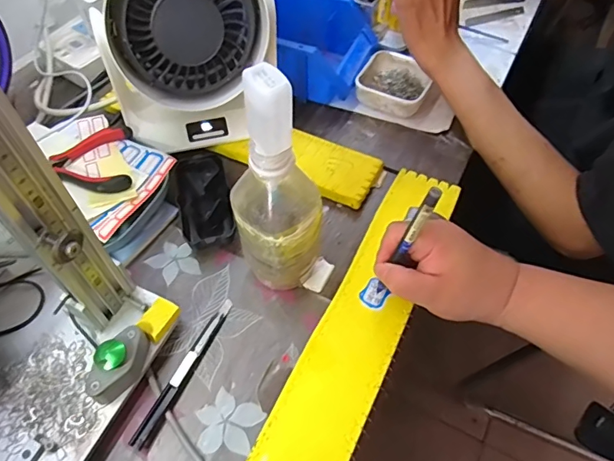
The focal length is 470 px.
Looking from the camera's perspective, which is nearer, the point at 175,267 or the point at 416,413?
the point at 175,267

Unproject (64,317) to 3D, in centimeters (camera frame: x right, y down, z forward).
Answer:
(-21.1, 7.6, 40.0)

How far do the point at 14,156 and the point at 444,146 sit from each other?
1.404 feet

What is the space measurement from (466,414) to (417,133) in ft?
2.312

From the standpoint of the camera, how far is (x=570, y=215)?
1.559 ft

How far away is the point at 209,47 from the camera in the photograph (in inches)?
17.84

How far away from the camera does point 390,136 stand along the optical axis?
0.548m

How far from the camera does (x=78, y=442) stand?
34.4cm

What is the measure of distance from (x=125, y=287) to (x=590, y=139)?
1.929 ft

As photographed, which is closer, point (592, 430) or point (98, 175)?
point (592, 430)

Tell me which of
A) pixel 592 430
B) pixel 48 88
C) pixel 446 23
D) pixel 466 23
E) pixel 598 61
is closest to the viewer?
pixel 592 430

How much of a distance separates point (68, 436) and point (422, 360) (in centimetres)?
83.7

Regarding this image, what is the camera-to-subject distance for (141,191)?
45.2 cm

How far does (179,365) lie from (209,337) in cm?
3.4

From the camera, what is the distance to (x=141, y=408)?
376mm

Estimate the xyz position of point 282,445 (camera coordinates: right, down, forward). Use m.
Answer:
(-0.019, 0.161, 0.354)

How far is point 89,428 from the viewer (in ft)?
1.140

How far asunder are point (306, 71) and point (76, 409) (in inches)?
16.12

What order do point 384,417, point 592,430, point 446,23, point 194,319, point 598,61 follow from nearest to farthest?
point 592,430, point 194,319, point 446,23, point 598,61, point 384,417

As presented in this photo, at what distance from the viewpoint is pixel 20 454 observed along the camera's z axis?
33.3 cm

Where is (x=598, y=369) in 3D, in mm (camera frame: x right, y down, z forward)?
(207, 99, 350)

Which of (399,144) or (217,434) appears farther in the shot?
(399,144)

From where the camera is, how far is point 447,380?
1.035 meters
